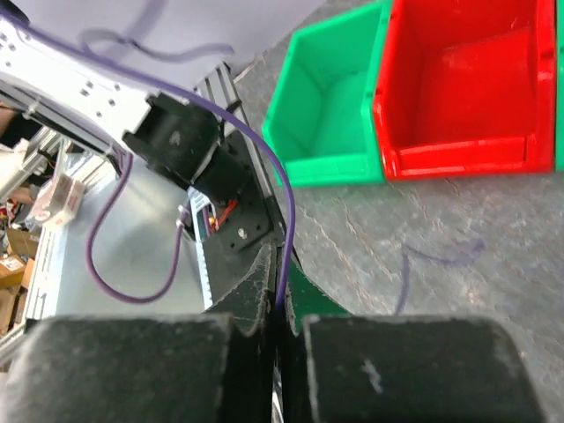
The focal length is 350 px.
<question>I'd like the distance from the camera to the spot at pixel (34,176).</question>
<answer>111.4 cm.</answer>
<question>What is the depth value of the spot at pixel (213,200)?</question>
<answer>43.8 cm.</answer>
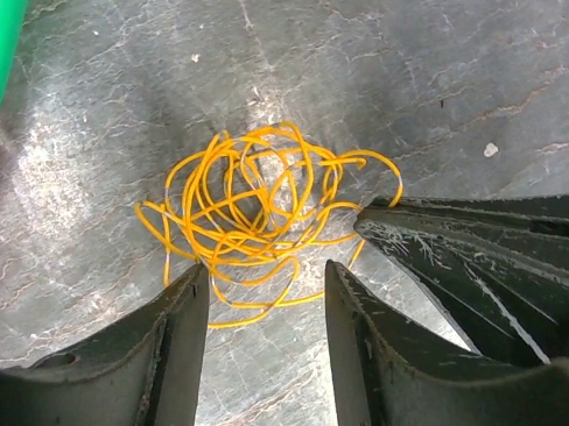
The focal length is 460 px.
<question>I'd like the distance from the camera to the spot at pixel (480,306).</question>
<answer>14.7 cm.</answer>
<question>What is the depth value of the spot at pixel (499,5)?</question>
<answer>19.0 cm.</answer>
